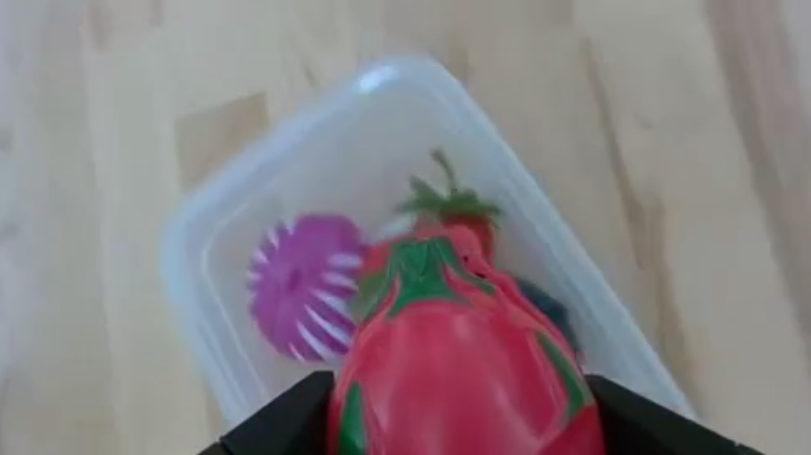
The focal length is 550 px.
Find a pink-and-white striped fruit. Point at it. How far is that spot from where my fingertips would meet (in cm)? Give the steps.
Where the fingertips would meet: at (468, 404), depth ≈ 11.0 cm
Pink-and-white striped fruit: at (308, 253), depth ≈ 18.9 cm
Forward = object depth − fingertip depth = 18.9 − 11.0 = 7.9 cm
Right of the fingertips ≈ -4.8 cm
Down from the fingertips ≈ -3.8 cm
Total distance = √(forward² + right² + down²) = √(7.9² + (-4.8)² + (-3.8)²) = 10.0 cm
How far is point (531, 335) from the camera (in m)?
0.083
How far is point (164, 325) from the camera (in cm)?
24.9
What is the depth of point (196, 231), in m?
0.196
